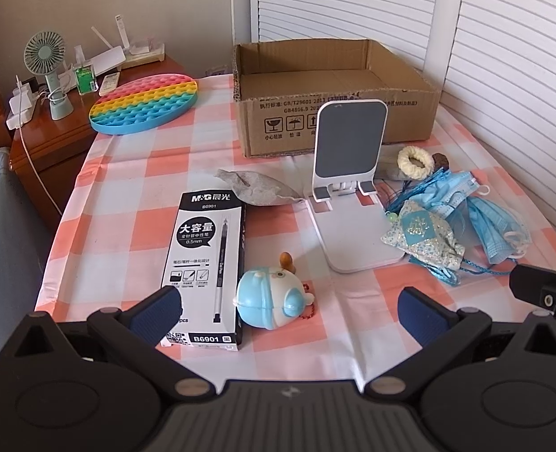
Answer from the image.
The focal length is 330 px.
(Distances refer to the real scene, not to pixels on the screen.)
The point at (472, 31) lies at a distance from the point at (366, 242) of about 42 centimetres.
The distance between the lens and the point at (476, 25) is 39 centimetres.
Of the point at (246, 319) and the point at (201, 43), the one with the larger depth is the point at (201, 43).
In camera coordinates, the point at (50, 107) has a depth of 60 centimetres.
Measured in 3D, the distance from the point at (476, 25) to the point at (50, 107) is 88 centimetres.
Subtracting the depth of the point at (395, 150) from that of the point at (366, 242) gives -8 centimetres.
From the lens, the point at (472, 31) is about 40 centimetres away.
